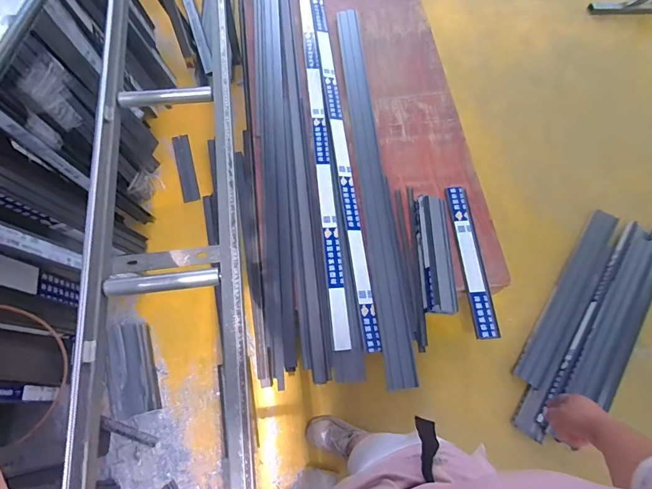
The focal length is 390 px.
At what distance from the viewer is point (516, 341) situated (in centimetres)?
148.0

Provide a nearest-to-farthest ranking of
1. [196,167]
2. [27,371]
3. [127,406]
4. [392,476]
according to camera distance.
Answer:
[392,476], [27,371], [127,406], [196,167]

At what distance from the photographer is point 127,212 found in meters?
1.592

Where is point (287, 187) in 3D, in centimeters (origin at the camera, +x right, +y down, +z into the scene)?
(-15.3, -22.7, 155.4)

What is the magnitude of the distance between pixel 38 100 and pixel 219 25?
0.616m

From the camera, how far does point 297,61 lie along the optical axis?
1.814 metres

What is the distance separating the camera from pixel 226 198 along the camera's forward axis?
873mm

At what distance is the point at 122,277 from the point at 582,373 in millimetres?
1599

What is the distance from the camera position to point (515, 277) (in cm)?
165.3

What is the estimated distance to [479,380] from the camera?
1424 mm

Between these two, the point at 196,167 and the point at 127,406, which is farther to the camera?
the point at 196,167

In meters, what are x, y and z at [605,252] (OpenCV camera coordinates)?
(1.208, 0.034, 1.684)

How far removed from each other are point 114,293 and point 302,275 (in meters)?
0.705

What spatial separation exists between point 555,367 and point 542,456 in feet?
1.061

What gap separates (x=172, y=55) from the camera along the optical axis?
1974 mm

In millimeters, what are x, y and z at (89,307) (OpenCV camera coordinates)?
(-462, 124, 761)

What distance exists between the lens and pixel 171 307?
4.995ft

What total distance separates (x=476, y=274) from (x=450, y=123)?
2.451 feet

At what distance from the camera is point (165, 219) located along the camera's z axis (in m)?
1.682

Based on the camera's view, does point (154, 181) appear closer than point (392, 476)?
No

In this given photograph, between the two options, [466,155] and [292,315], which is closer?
[292,315]

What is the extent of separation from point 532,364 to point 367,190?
0.900 metres

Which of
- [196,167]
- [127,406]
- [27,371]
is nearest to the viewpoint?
[27,371]
